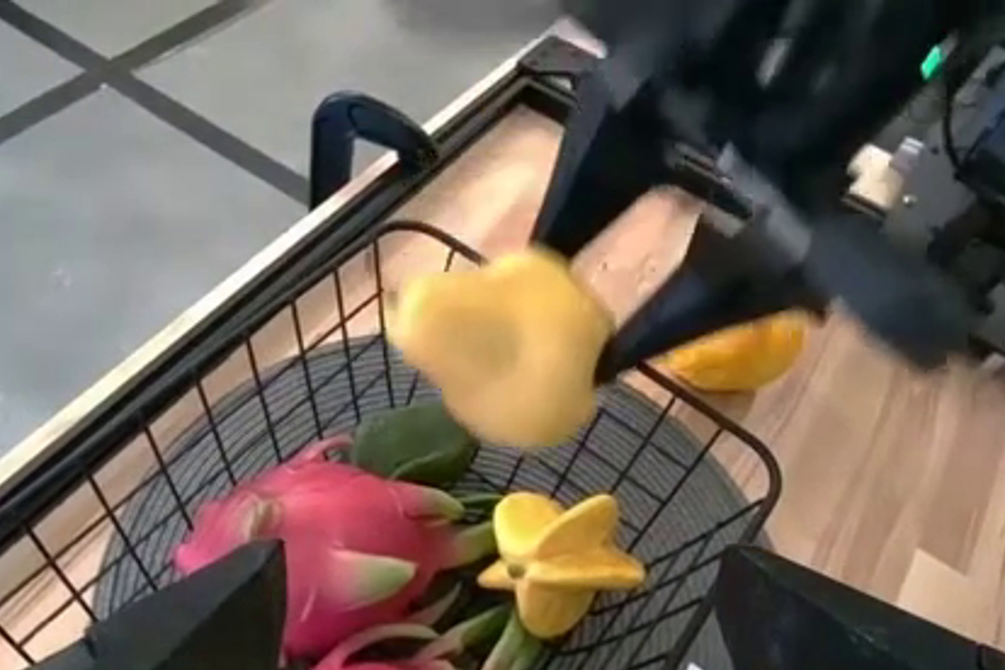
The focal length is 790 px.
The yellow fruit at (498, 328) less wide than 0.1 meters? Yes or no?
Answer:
Yes
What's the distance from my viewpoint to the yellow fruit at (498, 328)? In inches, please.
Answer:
10.4
